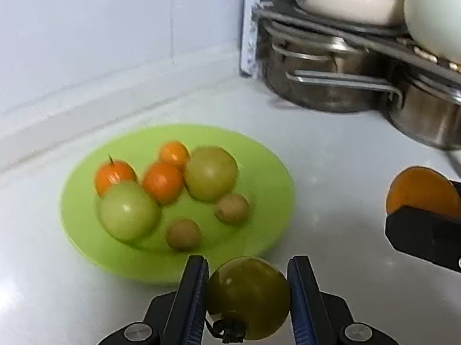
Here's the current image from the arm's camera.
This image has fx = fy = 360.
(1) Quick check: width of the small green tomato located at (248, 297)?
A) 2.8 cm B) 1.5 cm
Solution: A)
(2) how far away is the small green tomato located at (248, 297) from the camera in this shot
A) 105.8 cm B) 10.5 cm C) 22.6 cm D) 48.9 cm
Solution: B)
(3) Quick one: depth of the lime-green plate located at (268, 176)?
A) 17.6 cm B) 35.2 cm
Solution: B)
